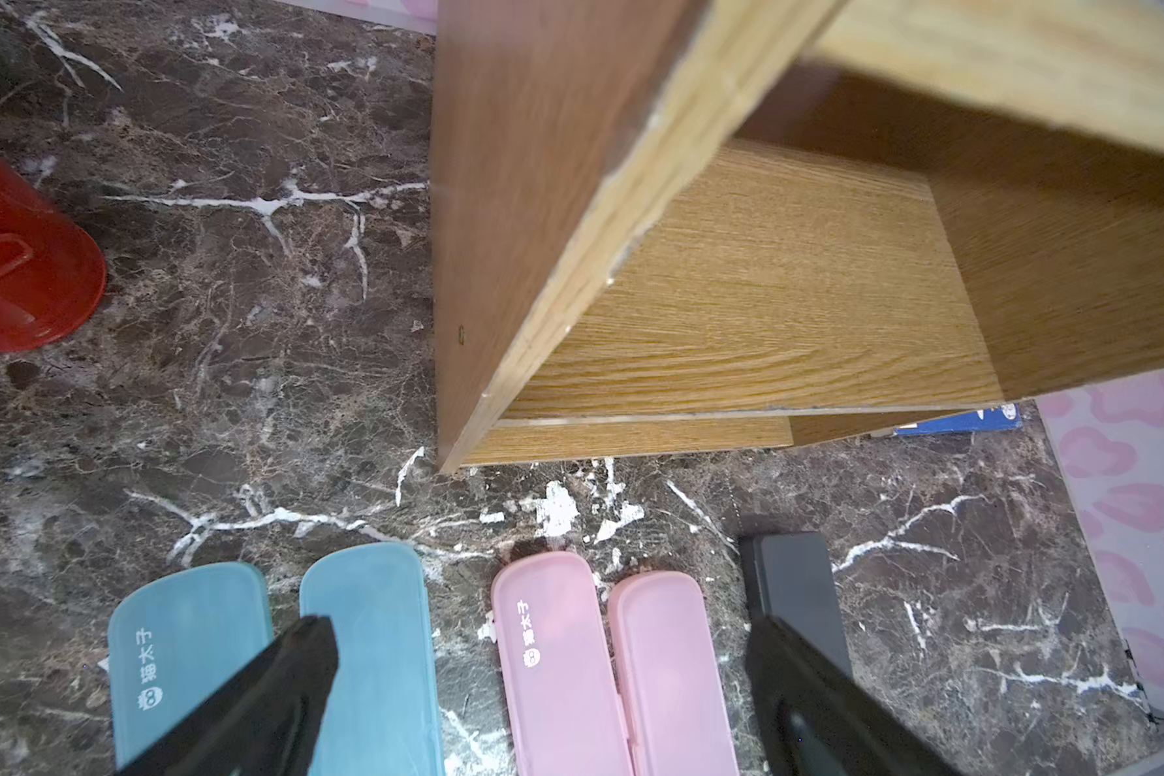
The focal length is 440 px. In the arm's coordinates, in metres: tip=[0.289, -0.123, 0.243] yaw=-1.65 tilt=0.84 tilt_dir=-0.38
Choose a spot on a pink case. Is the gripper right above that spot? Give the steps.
Pink case: pixel (564, 706)
Going straight down, the gripper lands at: (433, 576)
Gap right in the image ≈ 0.088 m
Gap up in the image ≈ -0.075 m
Image right, in the arm's axes = (cos(yaw), sin(yaw)) = (cos(-1.65), sin(-1.65)) = (-0.079, -0.997)
Image up, in the arm's axes = (-sin(yaw), cos(yaw)) = (0.997, -0.079)
Move = gap right × image right + gap up × image up = 0.088 × (-0.079, -0.997) + (-0.075) × (0.997, -0.079) = (-0.082, -0.082) m
Target = tip + move = (0.289, -0.123) + (-0.082, -0.082) = (0.207, -0.205) m
Length of the move = √((-0.082)² + (-0.082)²) = 0.116 m
Lined up (within 0.02 m)? 0.116 ≥ 0.02, so no
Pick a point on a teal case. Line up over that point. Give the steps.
Teal case: pixel (190, 627)
Going straight down, the gripper lands at: (433, 576)
Gap right in the image ≈ -0.136 m
Gap up in the image ≈ -0.022 m
Image right, in the arm's axes = (cos(yaw), sin(yaw)) = (cos(-1.65), sin(-1.65)) = (-0.079, -0.997)
Image up, in the arm's axes = (-sin(yaw), cos(yaw)) = (0.997, -0.079)
Move = gap right × image right + gap up × image up = -0.136 × (-0.079, -0.997) + (-0.022) × (0.997, -0.079) = (-0.011, 0.137) m
Target = tip + move = (0.289, -0.123) + (-0.011, 0.137) = (0.278, 0.014) m
Length of the move = √((-0.011)² + 0.137²) = 0.137 m
Already lined up (within 0.02 m)? 0.137 ≥ 0.02, so no
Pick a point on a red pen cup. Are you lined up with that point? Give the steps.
Red pen cup: pixel (42, 265)
Going straight down, the gripper lands at: (433, 576)
Gap right in the image ≈ -0.232 m
Gap up in the image ≈ 0.160 m
Image right, in the arm's axes = (cos(yaw), sin(yaw)) = (cos(-1.65), sin(-1.65)) = (-0.079, -0.997)
Image up, in the arm's axes = (-sin(yaw), cos(yaw)) = (0.997, -0.079)
Move = gap right × image right + gap up × image up = -0.232 × (-0.079, -0.997) + 0.160 × (0.997, -0.079) = (0.178, 0.219) m
Target = tip + move = (0.289, -0.123) + (0.178, 0.219) = (0.467, 0.096) m
Length of the move = √(0.178² + 0.219²) = 0.282 m
Lined up (within 0.02 m)? 0.282 ≥ 0.02, so no
